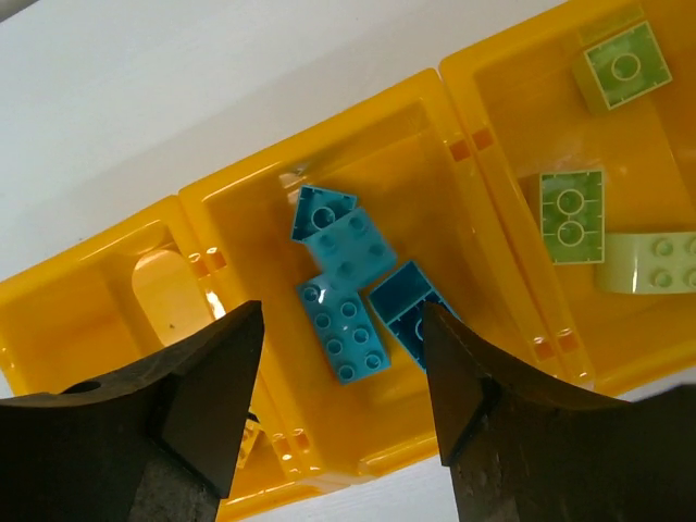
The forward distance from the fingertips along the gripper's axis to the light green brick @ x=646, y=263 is 2.2 inches.
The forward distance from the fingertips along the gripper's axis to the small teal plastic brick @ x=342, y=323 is 1.7 inches.
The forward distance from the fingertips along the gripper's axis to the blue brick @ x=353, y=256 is 2.6 inches.
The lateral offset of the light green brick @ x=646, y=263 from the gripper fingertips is 6.0 inches right.
